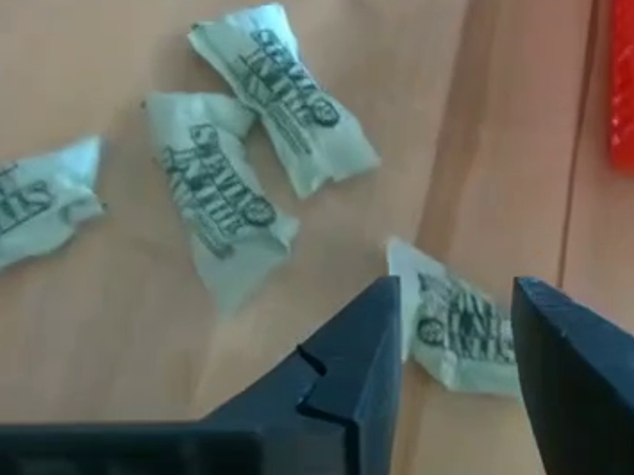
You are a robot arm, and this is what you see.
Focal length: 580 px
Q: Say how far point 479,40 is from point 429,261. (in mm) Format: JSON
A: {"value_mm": 75}
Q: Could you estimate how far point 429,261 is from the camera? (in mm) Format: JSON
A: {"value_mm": 152}
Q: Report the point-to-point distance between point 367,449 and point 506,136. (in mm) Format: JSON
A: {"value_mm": 127}
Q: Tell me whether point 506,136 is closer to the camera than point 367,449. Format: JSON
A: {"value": false}
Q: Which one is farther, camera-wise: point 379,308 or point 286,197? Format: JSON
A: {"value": "point 286,197"}
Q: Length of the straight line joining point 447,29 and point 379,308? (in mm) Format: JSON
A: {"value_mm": 118}
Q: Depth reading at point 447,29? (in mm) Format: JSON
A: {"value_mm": 174}
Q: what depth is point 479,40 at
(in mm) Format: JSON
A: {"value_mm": 175}
